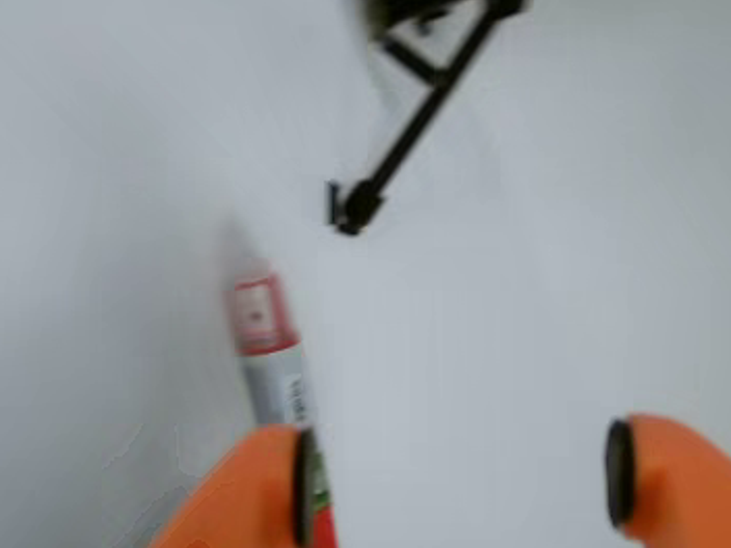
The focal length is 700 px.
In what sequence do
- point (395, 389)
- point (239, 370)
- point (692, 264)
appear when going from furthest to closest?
1. point (692, 264)
2. point (395, 389)
3. point (239, 370)

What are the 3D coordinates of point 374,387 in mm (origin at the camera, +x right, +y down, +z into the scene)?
(4, 53, 333)

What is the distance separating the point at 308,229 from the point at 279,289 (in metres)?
0.056

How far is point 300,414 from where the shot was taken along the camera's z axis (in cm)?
25.9

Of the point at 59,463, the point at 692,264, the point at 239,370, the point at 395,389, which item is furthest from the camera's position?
the point at 692,264

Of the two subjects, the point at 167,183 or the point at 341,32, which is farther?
the point at 341,32

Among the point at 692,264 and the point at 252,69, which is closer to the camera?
the point at 252,69

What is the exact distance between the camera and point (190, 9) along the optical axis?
0.894ft

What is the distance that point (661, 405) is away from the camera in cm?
52.0

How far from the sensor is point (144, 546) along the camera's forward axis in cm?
22.5

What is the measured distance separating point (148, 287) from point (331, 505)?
107 mm

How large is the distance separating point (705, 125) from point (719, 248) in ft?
0.272

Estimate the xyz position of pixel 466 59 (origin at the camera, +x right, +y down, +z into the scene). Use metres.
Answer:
(0.043, -0.092, 0.301)

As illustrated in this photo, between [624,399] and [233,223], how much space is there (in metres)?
0.374

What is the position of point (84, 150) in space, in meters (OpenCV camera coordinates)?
(-0.088, -0.039, 0.226)

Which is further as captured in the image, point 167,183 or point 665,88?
point 665,88

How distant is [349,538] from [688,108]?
298 mm

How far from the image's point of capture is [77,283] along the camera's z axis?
0.714 ft

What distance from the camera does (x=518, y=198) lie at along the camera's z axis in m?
0.475

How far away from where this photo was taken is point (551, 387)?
496mm

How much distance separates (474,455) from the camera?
1.316ft

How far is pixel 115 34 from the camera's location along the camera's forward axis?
243 mm

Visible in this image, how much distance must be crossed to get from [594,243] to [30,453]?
37.4 centimetres
